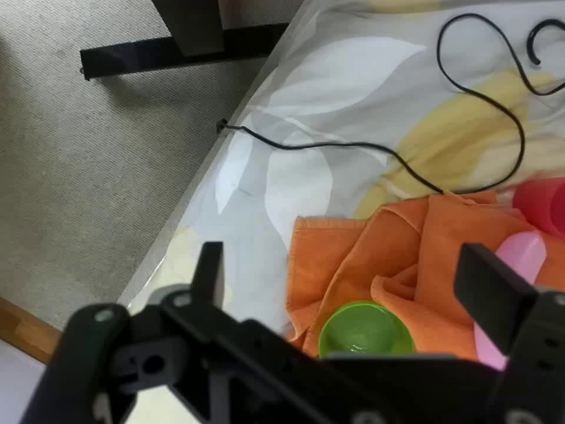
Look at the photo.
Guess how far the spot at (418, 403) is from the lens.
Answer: 8.5 cm
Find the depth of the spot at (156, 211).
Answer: 126.4 cm
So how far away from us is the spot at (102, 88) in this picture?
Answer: 119.3 cm
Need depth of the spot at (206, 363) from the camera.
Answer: 9.5 cm
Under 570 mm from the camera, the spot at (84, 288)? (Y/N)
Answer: N
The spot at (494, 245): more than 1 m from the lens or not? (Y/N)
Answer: N
